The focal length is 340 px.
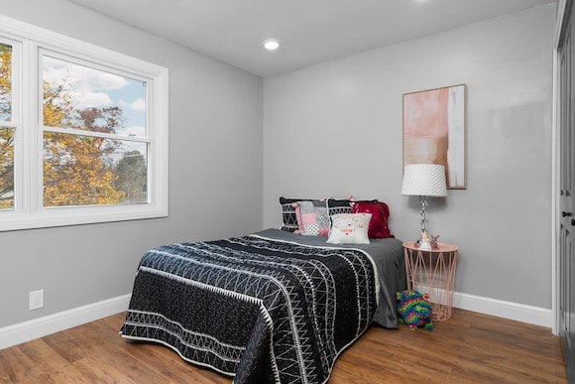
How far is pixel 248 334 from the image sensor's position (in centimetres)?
186

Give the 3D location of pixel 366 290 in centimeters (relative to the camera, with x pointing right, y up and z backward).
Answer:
(58, -72, -253)

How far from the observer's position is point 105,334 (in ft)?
8.41

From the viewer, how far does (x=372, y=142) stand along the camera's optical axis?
3553mm

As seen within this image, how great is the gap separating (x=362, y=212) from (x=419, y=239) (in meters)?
0.58

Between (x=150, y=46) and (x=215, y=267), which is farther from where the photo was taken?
(x=150, y=46)

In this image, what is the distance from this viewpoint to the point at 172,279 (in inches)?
89.5

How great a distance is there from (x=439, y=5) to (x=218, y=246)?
2.57 m

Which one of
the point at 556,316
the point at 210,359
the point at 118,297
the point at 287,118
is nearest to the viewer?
the point at 210,359

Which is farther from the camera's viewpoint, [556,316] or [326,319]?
[556,316]

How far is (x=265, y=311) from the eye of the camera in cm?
180

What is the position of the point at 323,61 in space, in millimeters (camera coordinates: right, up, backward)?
(406, 1474, -3850)

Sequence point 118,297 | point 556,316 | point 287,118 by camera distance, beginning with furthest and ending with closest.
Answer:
point 287,118
point 118,297
point 556,316

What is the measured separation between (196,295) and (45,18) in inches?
90.4

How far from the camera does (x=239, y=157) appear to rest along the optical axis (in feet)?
13.6

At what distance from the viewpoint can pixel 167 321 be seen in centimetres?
230

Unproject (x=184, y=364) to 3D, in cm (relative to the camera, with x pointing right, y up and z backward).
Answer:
(-63, -106, -213)

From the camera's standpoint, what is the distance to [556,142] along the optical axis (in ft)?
8.11

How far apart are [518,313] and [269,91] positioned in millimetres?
3492

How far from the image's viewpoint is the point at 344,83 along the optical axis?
3736mm

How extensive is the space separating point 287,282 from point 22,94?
2297mm

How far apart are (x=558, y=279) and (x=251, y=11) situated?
3065mm

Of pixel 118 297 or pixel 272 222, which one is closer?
pixel 118 297
